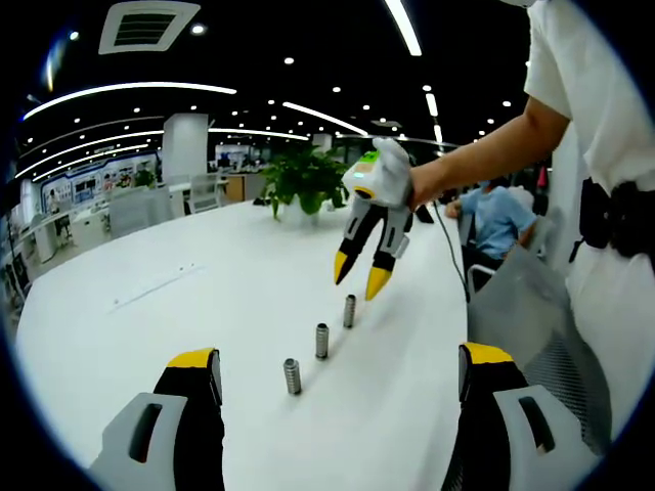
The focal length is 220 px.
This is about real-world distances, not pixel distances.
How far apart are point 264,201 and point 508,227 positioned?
1336mm

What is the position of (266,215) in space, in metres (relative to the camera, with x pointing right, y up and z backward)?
(-0.310, 0.153, -0.928)

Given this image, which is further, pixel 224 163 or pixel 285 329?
pixel 224 163

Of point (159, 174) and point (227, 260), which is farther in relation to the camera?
point (159, 174)

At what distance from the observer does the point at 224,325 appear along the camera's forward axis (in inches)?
11.71

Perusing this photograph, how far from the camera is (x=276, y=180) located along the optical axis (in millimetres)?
731

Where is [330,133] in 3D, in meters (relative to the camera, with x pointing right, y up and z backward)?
(-0.169, 3.242, -5.452)

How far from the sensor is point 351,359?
265 mm

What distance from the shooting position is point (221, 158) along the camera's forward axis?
5.15 m

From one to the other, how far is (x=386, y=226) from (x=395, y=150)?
0.10 meters

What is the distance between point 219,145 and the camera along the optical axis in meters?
5.01

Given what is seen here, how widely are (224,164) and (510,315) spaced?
655.8 cm

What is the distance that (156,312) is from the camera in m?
0.28

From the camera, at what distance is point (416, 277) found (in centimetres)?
48.3

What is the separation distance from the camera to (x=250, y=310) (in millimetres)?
342

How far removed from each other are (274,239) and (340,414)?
0.55m

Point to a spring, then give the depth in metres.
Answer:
(320, 341), 0.246 metres

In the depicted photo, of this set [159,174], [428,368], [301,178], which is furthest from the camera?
[159,174]
